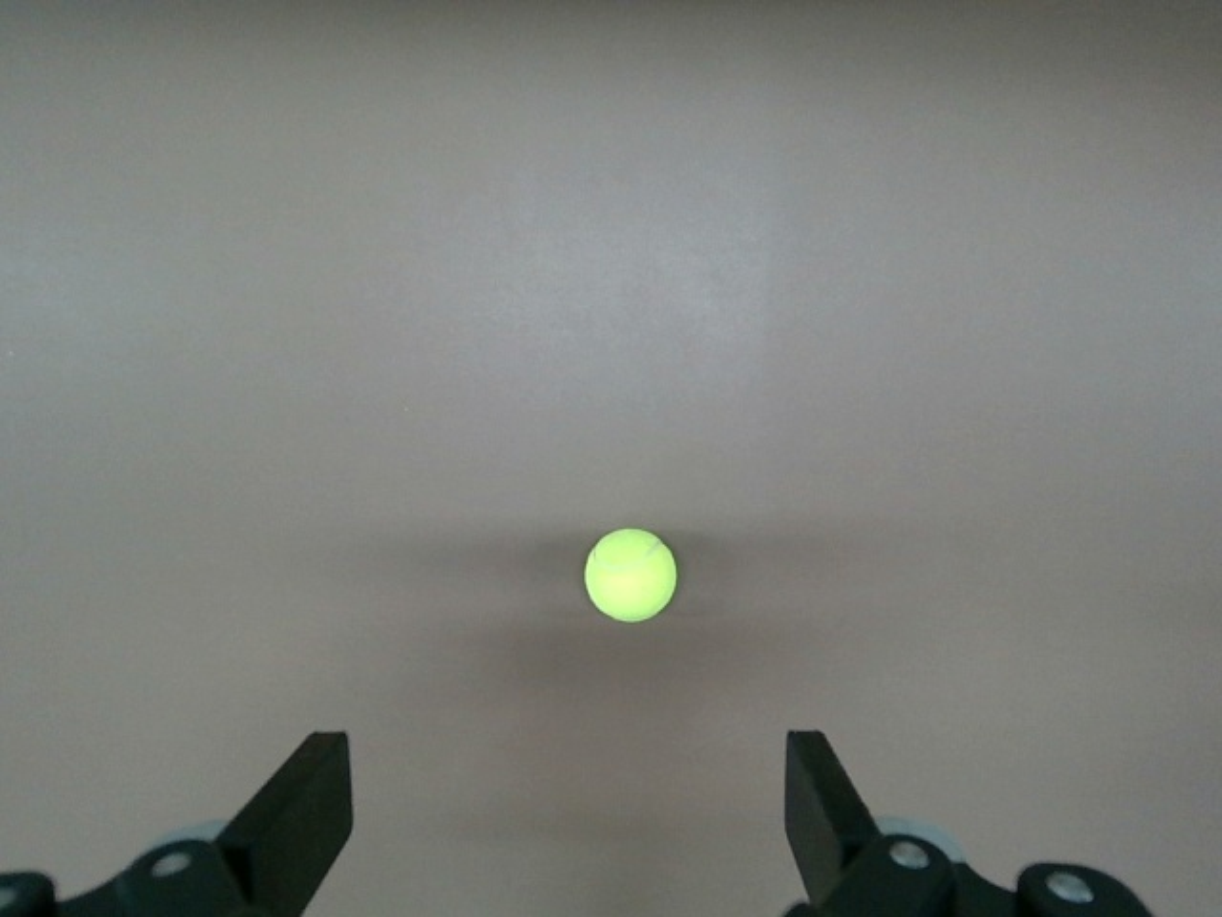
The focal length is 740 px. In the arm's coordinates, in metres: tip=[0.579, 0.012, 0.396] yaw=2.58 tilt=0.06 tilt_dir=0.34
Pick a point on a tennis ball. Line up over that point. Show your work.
Tennis ball: pixel (631, 568)
Spot straight below the gripper: (621, 482)
Gap right in the picture ≈ 0.008 m
Gap up in the picture ≈ -0.050 m
Picture right, in the arm's axes = (cos(yaw), sin(yaw)) = (cos(2.58), sin(2.58)) = (-0.846, 0.533)
Picture up, in the arm's axes = (-sin(yaw), cos(yaw)) = (-0.533, -0.846)
Move = gap right × picture right + gap up × picture up = 0.008 × (-0.846, 0.533) + (-0.050) × (-0.533, -0.846) = (0.020, 0.047) m
Goal = tip + move = (0.579, 0.012) + (0.020, 0.047) = (0.599, 0.059) m
Distance to move = √(0.020² + 0.047²) = 0.051 m
Lined up already (within 0.02 m)? 0.051 ≥ 0.02, so no
